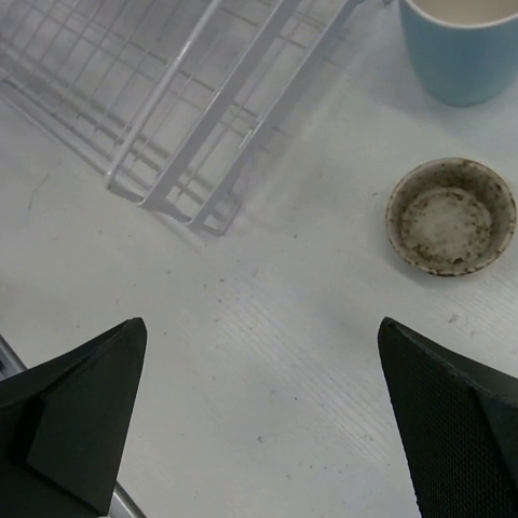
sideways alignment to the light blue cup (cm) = right by 10.6
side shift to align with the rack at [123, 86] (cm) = left by 13.4
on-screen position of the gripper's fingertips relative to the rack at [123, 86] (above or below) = below
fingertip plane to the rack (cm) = 31.0
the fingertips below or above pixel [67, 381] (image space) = above
